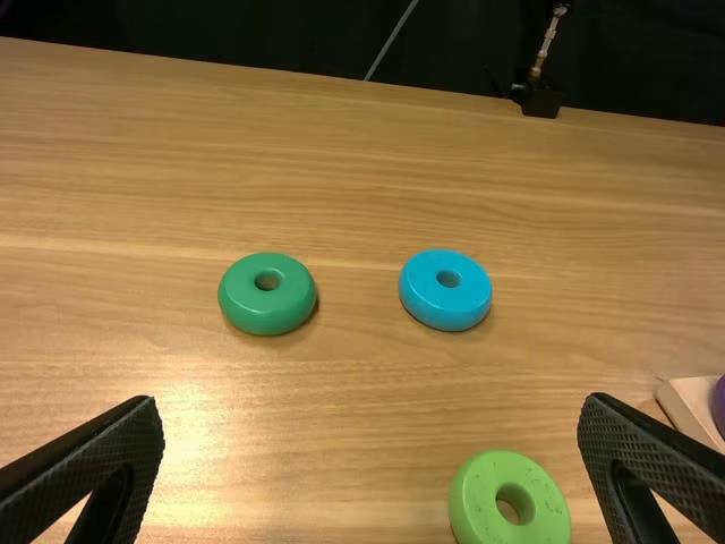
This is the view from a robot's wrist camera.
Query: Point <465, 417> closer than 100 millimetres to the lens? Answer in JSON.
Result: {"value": false}
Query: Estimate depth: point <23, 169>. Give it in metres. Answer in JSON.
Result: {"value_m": 0.340}
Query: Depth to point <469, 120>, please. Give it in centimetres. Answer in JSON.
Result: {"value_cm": 52.8}
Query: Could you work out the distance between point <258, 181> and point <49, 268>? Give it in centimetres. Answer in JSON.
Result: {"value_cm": 16.3}
